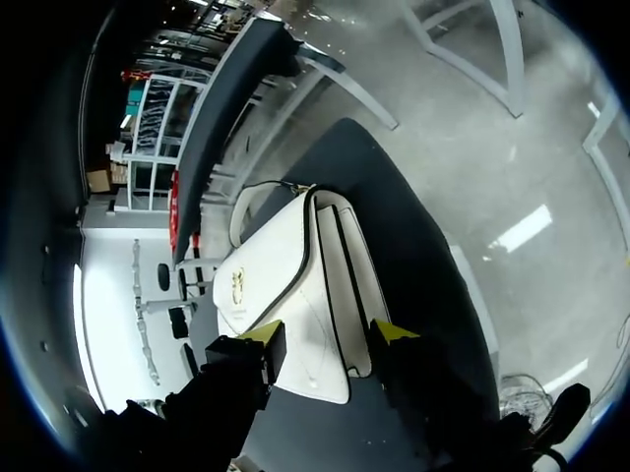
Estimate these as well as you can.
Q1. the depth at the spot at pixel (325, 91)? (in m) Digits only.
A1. 1.240

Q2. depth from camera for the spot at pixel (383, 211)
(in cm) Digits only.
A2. 14.4

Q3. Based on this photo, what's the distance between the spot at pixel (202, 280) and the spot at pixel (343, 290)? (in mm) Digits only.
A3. 4041

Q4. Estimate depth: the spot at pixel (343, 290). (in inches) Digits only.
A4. 4.5

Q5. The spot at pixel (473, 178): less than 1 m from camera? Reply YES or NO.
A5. YES

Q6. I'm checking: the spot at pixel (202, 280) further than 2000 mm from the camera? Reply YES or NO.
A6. YES

